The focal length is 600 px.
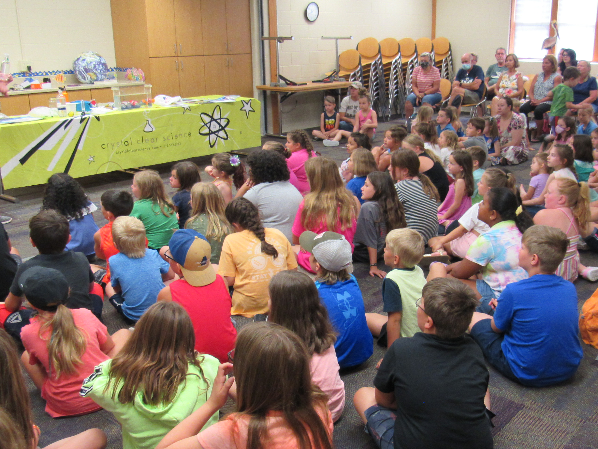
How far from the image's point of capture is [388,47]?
11.3 m

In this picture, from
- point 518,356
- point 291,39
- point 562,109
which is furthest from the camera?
point 291,39

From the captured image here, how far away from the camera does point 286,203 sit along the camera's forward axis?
4035 mm

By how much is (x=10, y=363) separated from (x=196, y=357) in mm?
573

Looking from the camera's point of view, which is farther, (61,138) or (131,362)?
(61,138)

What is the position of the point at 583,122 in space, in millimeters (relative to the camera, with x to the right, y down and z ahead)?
(3122, -1118, 6313)

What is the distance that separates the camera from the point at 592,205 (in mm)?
4361

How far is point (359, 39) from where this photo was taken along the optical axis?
11.2 meters

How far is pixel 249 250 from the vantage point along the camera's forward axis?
3.28 metres

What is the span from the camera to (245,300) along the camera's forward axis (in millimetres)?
3365

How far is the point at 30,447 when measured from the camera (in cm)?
183

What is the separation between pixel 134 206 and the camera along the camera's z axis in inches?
160

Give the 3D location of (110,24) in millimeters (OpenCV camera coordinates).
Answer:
(-2571, -2749, 8475)

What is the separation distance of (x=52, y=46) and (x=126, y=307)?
5.76 m

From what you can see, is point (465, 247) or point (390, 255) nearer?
point (390, 255)

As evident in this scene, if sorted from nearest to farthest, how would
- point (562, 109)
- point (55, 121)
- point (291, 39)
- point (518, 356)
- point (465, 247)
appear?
1. point (518, 356)
2. point (465, 247)
3. point (55, 121)
4. point (562, 109)
5. point (291, 39)

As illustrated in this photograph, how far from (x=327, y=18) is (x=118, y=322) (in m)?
8.20

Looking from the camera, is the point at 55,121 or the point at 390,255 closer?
the point at 390,255

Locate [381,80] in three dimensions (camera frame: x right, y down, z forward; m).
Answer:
(1.50, -2.60, 10.73)

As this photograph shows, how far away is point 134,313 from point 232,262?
59 cm

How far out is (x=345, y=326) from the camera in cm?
276

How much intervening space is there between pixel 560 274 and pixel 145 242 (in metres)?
2.49

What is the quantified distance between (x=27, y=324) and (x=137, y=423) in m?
1.11
